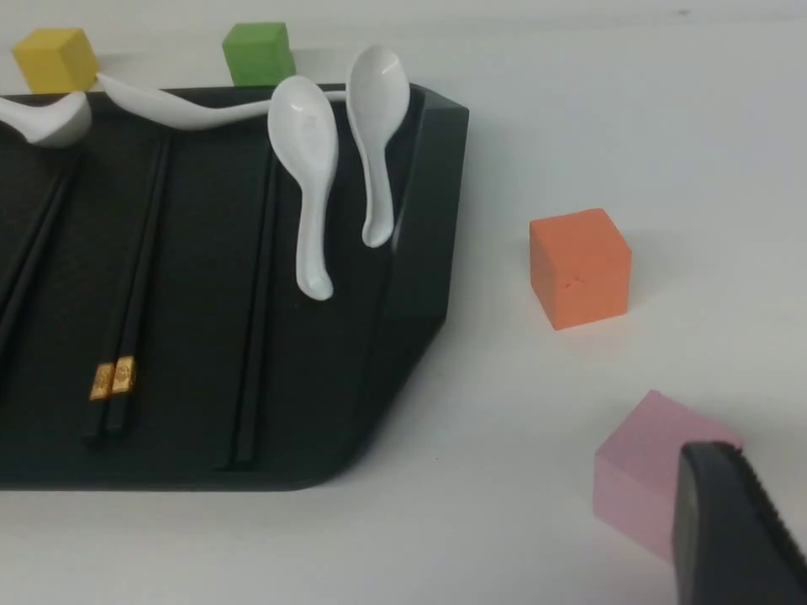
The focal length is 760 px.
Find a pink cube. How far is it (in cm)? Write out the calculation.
Pixel: (647, 471)
Edges: (617, 529), (695, 410)
Size in pixels = √((695 - 617)² + (529 - 410)²) = 142 px
Actual size ≈ 4.8 cm
Distance from the camera = focal length · actual size / size in pixels = 760 · 4.8 / 142 = 25.7 cm
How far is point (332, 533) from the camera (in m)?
0.268
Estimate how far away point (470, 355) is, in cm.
33.2
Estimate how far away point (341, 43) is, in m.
0.605
